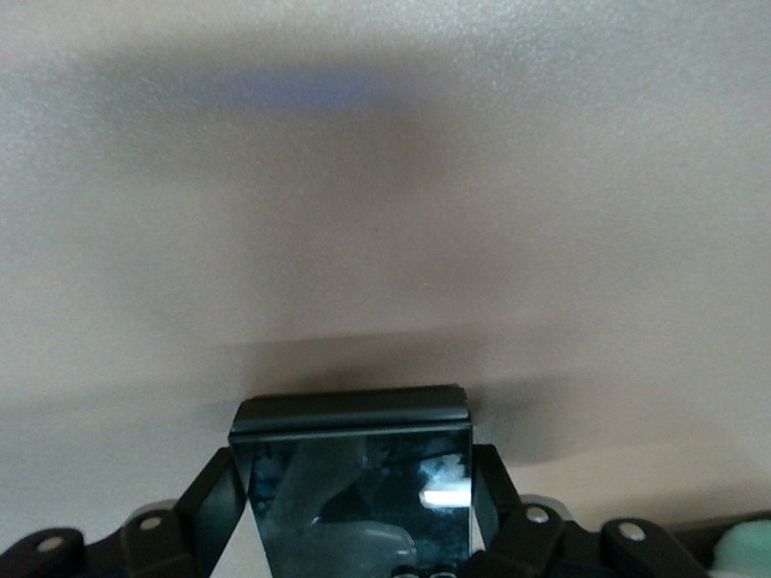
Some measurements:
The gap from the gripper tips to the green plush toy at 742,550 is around 13.9 centimetres.
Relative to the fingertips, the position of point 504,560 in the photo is lower.
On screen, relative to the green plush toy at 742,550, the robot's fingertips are higher.
